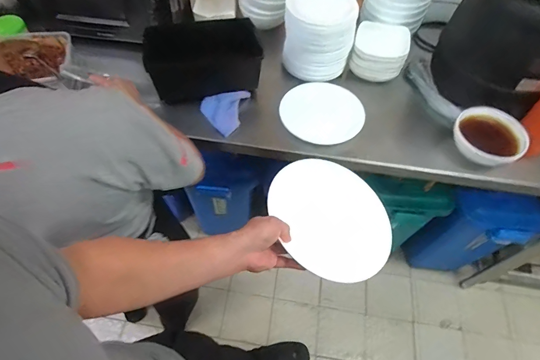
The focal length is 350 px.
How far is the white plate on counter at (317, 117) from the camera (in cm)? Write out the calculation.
Opposite edges: (278, 114), (365, 114)
Actual span ≈ 23.9 cm
Span in pixels = 365 − 278 = 87 px
Distance from the camera = focal length × actual span / span in pixels = 350 × 23.9 / 87 = 96.1 cm
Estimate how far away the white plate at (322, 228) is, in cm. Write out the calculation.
Opposite edges: (268, 214), (387, 214)
Actual span ≈ 23.5 cm
Span in pixels = 387 − 268 = 119 px
Distance from the camera = focal length × actual span / span in pixels = 350 × 23.5 / 119 = 69.1 cm
